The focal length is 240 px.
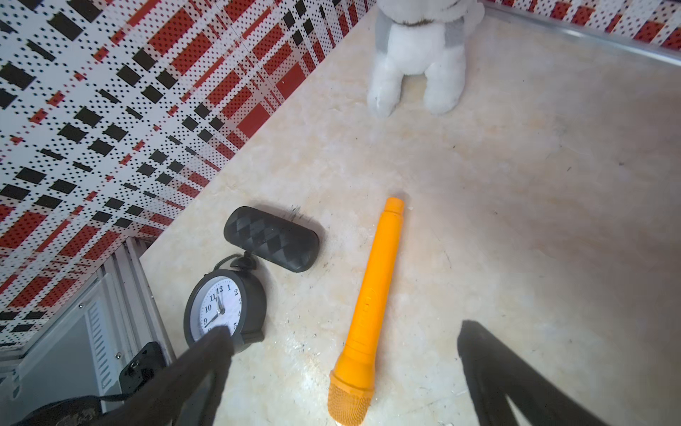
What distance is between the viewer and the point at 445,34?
0.924 feet

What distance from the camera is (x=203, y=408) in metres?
0.08

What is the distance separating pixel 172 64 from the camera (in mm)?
370

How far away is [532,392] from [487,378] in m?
0.02

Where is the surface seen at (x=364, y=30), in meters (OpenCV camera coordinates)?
(0.045, -0.336, 0.480)

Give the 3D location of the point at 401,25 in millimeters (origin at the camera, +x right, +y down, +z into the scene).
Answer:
(70, -202, 281)

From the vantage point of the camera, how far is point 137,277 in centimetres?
43.4

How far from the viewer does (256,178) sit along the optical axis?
16.93 inches

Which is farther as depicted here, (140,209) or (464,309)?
(140,209)

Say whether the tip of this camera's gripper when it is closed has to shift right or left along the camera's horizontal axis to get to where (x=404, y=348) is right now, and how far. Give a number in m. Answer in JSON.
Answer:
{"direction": "right", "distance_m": 0.071}

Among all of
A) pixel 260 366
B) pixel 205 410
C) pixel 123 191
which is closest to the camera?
pixel 205 410

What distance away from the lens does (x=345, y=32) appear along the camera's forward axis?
54.1 centimetres

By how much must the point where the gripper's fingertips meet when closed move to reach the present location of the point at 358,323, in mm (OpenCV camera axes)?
(17, 67, 169)

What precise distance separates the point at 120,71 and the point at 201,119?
121 mm

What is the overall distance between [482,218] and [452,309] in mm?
109

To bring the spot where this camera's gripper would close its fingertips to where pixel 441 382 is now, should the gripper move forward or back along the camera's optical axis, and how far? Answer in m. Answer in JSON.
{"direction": "forward", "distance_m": 0.158}

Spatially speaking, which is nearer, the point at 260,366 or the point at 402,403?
the point at 402,403

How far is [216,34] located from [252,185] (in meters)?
0.23

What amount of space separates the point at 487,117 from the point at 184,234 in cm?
52.9

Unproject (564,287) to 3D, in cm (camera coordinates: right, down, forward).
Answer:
(23.2, 7.5, 24.9)

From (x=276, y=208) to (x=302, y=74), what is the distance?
0.31m

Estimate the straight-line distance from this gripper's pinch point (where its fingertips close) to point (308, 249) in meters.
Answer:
0.23

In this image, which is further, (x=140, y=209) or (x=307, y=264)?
(x=140, y=209)

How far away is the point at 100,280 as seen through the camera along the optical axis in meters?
0.46

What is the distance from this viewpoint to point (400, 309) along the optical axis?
0.29 metres

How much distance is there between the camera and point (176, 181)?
0.47 meters

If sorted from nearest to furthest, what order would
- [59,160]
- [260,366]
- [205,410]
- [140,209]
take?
[205,410], [260,366], [59,160], [140,209]
